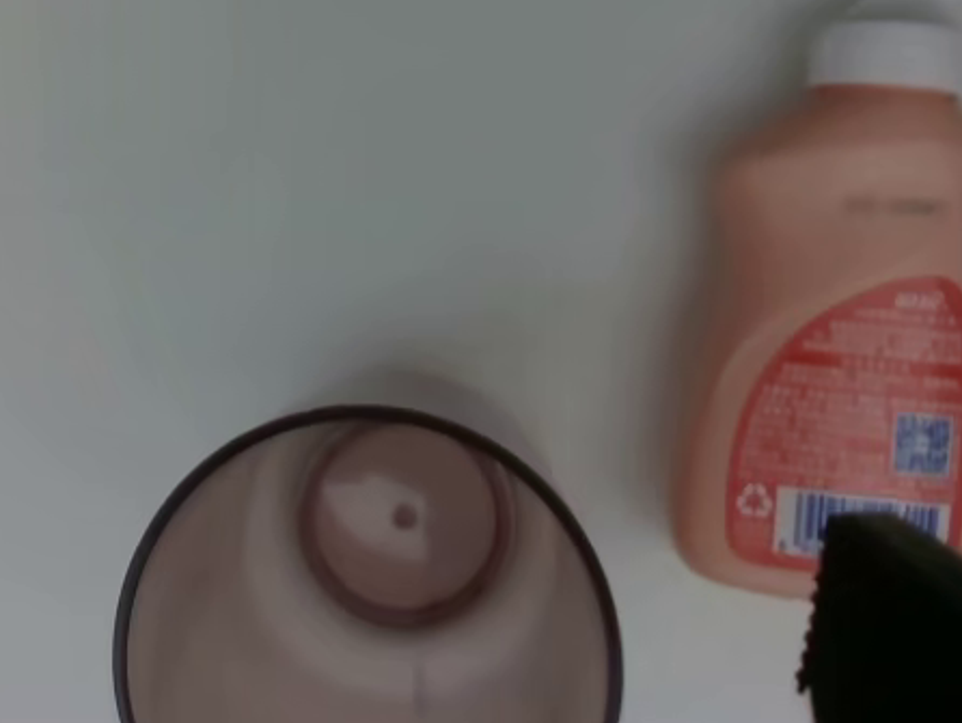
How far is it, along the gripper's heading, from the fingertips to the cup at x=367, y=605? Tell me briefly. Roughly 0.124 m.
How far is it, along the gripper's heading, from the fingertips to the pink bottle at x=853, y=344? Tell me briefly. Roughly 0.108 m.
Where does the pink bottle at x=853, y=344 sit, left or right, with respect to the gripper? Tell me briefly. From what I can see, right.
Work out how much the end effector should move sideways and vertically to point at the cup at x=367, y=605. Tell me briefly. Correction is 0.000 m to the left and 0.103 m down.
